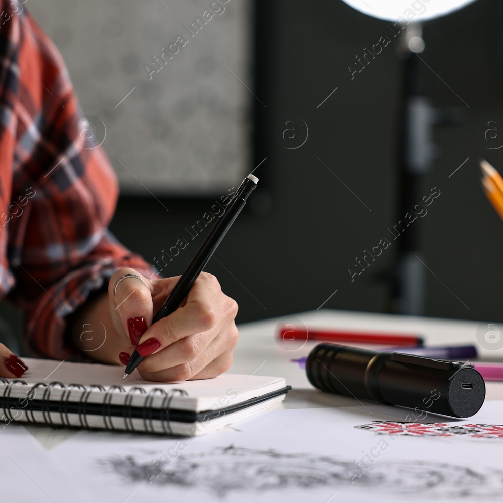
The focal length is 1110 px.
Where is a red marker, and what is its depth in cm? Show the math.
Pixel: (347, 336)
Edge pixels: (277, 333), (421, 341)
Apparent size = sqrt((421 - 277)^2 + (341 - 333)^2) = 144 px
True size ≈ 11.4 cm
Depth = focal length * true size / apparent size = 1110 * 11.4 / 144 = 87.9 cm
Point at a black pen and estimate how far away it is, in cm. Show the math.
Pixel: (199, 260)
Edge pixels: (123, 378), (254, 176)
Apparent size = sqrt((254 - 123)^2 + (378 - 176)^2) = 241 px
True size ≈ 13.5 cm
Depth = focal length * true size / apparent size = 1110 * 13.5 / 241 = 62.2 cm
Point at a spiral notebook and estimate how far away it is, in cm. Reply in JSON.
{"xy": [81, 398], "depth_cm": 56.7}
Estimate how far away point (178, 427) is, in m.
0.557
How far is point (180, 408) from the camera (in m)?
0.559
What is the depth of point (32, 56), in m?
0.887
